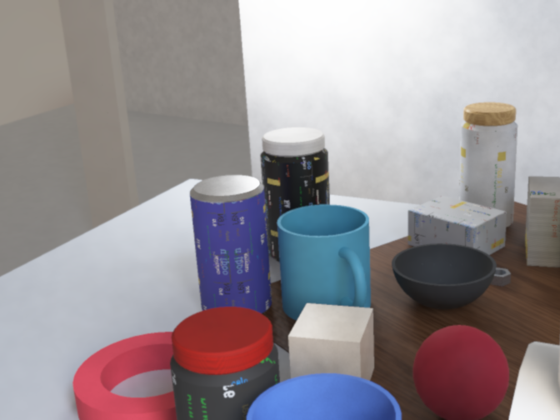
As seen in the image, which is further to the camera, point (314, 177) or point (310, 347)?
point (314, 177)

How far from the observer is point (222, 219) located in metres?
0.66

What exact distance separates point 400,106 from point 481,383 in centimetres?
69.4

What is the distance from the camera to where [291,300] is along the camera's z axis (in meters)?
0.69

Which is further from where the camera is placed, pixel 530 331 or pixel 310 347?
pixel 530 331

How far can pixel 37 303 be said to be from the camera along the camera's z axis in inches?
30.12

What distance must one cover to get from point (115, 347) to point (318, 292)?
178 millimetres

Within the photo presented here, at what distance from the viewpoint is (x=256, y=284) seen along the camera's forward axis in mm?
689

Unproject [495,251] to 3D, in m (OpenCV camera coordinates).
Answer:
(0.230, 0.044, 0.809)

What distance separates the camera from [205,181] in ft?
2.29

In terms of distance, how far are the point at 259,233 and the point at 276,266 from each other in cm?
14.1

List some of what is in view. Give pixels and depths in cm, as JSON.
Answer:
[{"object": "ball", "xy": [461, 373], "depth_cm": 50.4}, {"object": "box", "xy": [457, 224], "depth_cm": 78.4}, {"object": "jar", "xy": [222, 363], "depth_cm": 44.7}, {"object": "block", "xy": [332, 341], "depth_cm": 55.2}]

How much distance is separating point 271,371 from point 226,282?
0.728 feet

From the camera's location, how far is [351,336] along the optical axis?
1.821 feet

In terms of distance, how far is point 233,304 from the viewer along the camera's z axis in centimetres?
68.7

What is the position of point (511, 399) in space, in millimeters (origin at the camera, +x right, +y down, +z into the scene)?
(170, 140, 558)

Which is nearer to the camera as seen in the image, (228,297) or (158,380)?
(158,380)

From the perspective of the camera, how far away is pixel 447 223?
31.20 inches
